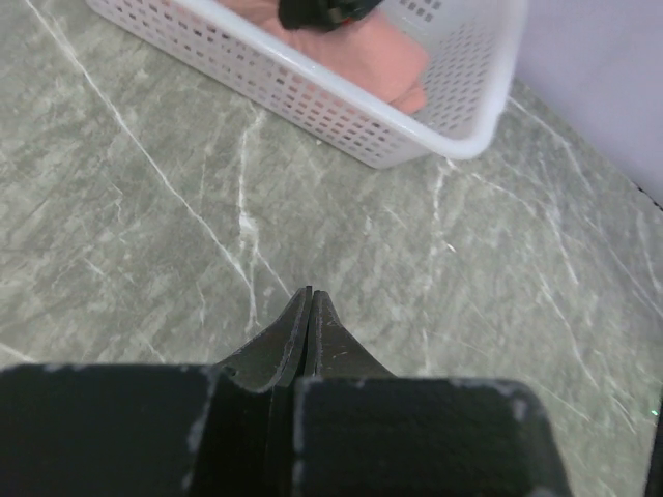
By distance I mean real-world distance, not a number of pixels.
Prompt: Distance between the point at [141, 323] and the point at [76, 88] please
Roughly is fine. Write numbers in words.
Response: eighteen centimetres

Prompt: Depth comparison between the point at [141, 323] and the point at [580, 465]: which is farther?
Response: the point at [580, 465]

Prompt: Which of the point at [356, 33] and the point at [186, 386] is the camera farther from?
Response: the point at [356, 33]

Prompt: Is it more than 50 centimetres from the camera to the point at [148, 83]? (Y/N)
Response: N

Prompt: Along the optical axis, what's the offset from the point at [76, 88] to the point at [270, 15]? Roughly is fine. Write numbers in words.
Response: five centimetres

